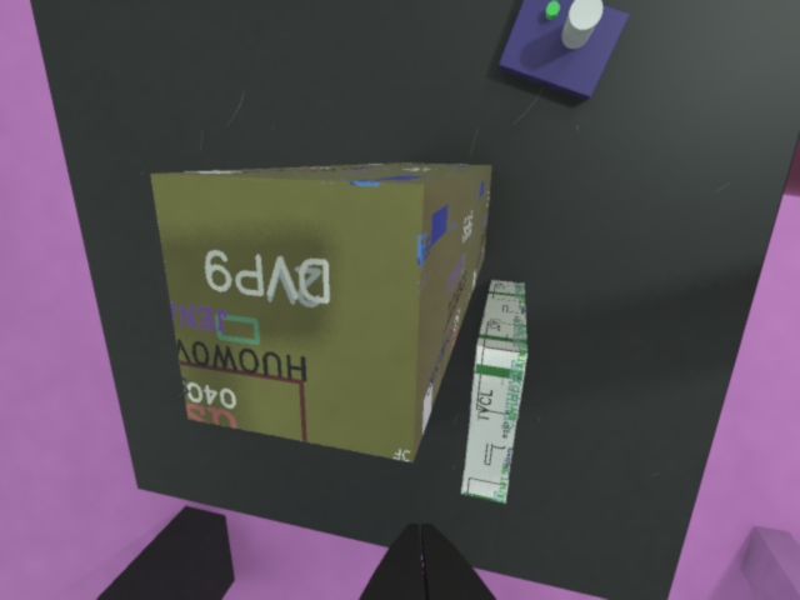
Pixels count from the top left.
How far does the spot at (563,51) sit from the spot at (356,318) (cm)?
About 27 centimeters
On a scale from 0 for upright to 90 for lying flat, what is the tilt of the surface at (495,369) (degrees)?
About 90 degrees
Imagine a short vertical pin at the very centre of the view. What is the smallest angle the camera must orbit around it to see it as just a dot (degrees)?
About 23 degrees
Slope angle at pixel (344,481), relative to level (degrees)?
About 0 degrees
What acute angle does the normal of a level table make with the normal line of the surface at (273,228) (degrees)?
About 0 degrees
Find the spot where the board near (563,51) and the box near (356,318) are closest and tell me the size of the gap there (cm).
About 6 centimeters
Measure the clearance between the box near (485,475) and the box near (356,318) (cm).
About 2 centimeters
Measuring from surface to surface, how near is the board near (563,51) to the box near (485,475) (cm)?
About 14 centimeters
